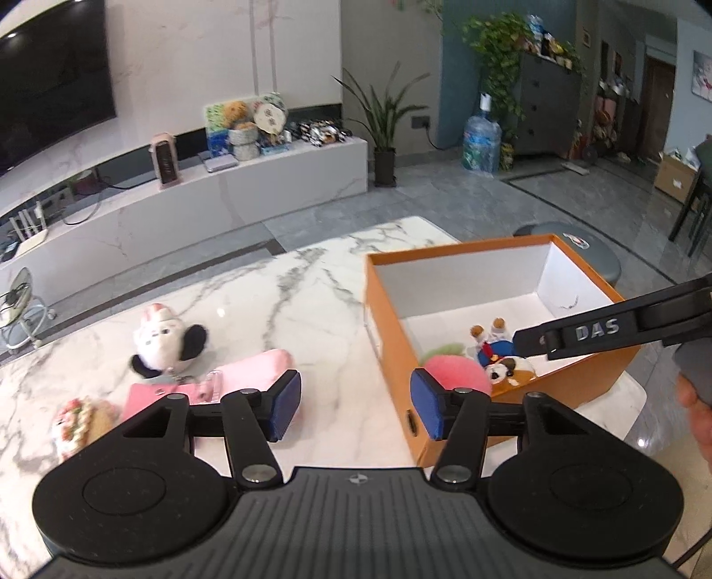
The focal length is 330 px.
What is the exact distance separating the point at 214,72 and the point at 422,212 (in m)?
1.277

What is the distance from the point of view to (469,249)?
1.320 ft

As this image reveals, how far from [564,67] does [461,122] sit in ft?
4.168

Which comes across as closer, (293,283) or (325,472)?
(325,472)

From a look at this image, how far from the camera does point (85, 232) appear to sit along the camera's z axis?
1.064m

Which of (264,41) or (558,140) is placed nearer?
(264,41)

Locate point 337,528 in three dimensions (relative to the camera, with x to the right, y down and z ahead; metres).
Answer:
(-0.004, 0.040, 0.048)

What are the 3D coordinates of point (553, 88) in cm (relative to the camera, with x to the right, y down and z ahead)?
(164.4, -177.0, 202.5)

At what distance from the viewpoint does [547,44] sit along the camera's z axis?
197.8 centimetres

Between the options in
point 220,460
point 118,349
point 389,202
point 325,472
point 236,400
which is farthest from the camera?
point 389,202

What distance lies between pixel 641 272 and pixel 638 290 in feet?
0.682

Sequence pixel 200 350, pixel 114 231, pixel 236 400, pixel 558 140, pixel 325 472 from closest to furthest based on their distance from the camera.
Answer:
pixel 325 472
pixel 236 400
pixel 200 350
pixel 114 231
pixel 558 140

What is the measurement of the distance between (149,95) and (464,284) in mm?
1602

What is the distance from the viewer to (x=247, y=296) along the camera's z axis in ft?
1.655

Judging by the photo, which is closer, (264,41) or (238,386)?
(238,386)

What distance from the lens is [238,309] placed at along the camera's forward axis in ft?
1.576

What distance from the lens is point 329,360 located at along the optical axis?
40.8 centimetres

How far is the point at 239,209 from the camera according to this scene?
1.462 m

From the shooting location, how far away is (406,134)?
2.053 meters

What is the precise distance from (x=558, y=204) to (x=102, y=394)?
2.320 m

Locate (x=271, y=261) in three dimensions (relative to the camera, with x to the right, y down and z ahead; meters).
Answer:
(-0.157, -0.065, 0.576)

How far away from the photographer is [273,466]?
0.064 meters

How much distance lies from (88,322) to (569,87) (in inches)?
150.28
